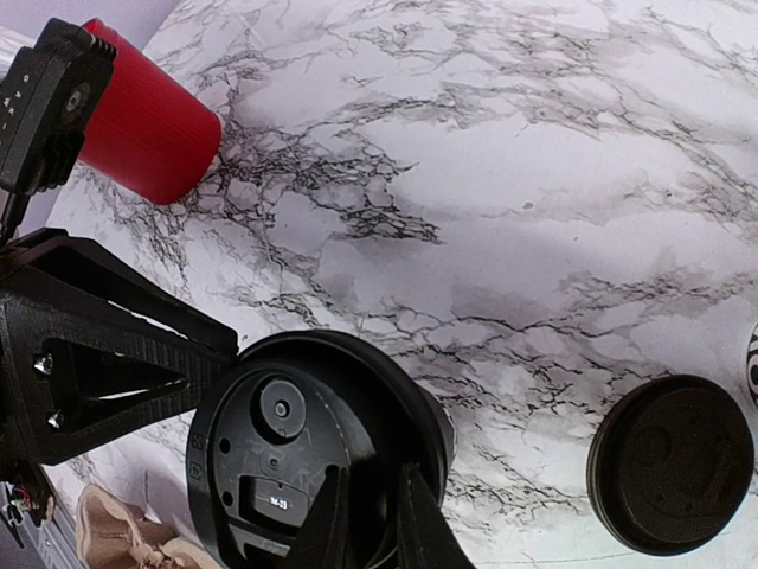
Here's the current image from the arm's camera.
Prompt: how much further does the gripper need to advance to be level with the black lid near <669, 468>
(A) 0.005 m (B) 0.022 m (C) 0.010 m (D) 0.046 m
Response: (B)

Prompt: For the red cup, give the up-or-down offset from the gripper's boresight in the wrist image.
(A) up 0.065 m (B) down 0.065 m
Response: (A)

Prompt: Teleop check — nudging the hand 0.4 m forward, would it still be short of the red cup?
(A) Yes (B) No
Response: (B)

Prompt: How far sideways must you move the gripper to be aligned with the red cup?
(A) right 0.171 m (B) left 0.171 m
Response: (B)

Prompt: how do i move the hand so it points straight at the black lid near <669, 468>, left/right and up/down
(A) right 0.132 m, down 0.046 m (B) right 0.132 m, up 0.046 m (C) left 0.132 m, down 0.046 m (D) left 0.132 m, up 0.046 m
Response: (A)

